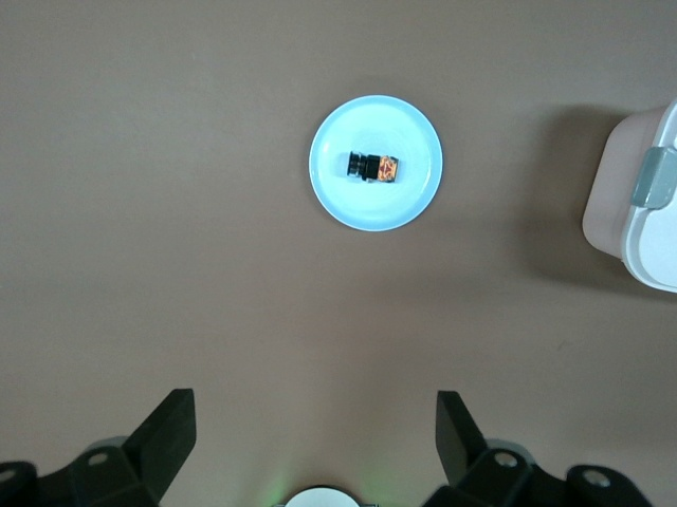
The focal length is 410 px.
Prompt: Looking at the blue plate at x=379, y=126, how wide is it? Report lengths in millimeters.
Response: 185

